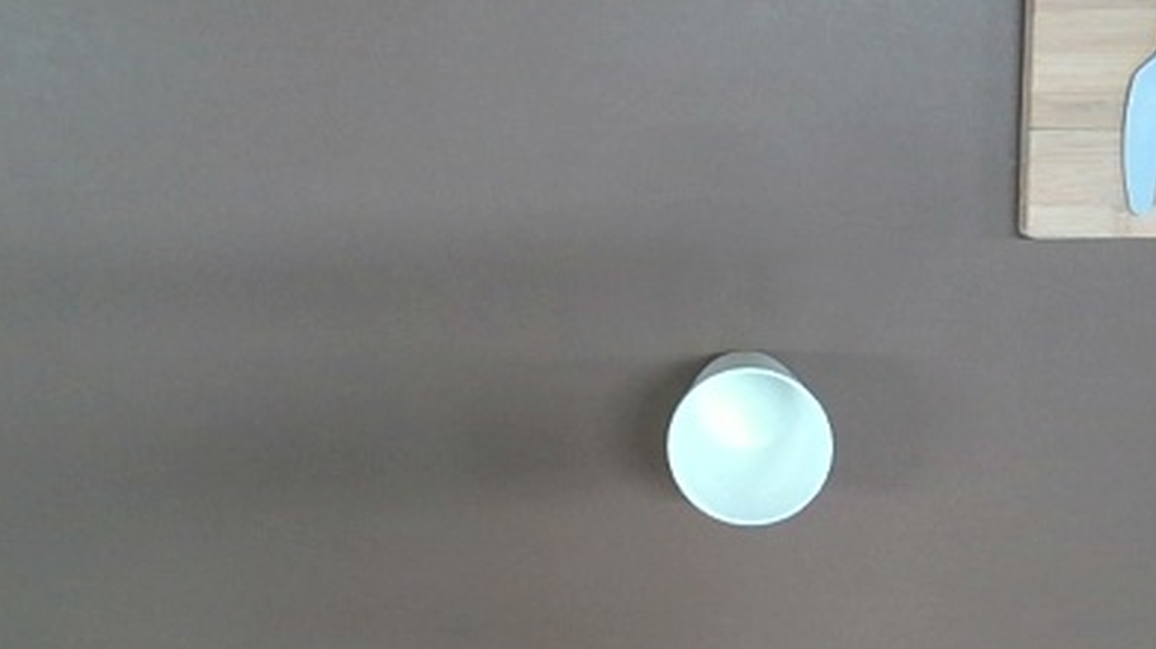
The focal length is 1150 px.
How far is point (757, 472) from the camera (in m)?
0.554
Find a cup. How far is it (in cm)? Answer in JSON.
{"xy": [751, 440], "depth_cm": 56.2}
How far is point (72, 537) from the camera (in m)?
0.626
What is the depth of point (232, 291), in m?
0.602
